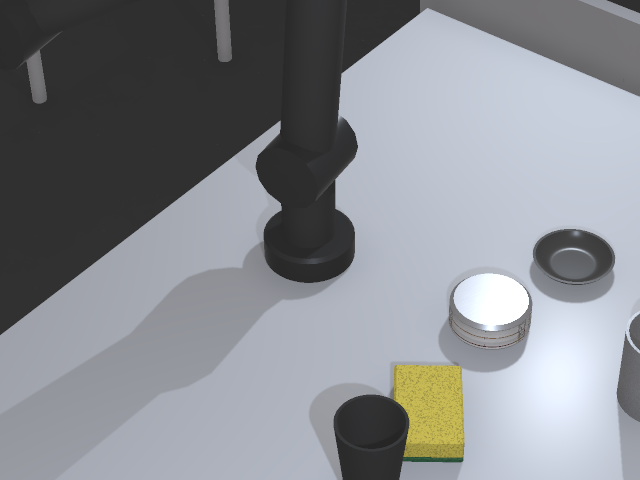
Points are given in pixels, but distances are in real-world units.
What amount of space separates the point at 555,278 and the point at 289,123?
1.093 ft

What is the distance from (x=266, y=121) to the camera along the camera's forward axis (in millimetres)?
3215

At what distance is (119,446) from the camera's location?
5.332ft

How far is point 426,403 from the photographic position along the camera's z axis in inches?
63.82

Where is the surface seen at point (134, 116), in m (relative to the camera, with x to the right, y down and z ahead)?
(-0.358, -0.239, 3.234)

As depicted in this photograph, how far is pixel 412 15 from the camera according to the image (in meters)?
3.475

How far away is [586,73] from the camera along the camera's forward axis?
2.065 meters

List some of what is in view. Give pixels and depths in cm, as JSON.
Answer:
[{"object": "bowl", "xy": [573, 256], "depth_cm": 181.2}]

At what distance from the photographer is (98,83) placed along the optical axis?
10.878 feet

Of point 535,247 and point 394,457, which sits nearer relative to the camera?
point 394,457

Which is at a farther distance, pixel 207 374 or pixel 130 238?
pixel 130 238

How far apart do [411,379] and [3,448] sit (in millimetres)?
403

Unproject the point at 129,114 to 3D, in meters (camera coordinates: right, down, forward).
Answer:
(-0.369, -0.243, 3.239)

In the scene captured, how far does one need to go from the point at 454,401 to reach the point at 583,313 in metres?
0.211

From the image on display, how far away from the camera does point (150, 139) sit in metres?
3.179

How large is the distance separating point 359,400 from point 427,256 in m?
0.326

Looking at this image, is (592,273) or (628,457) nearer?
(628,457)

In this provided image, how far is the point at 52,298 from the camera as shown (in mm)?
1782
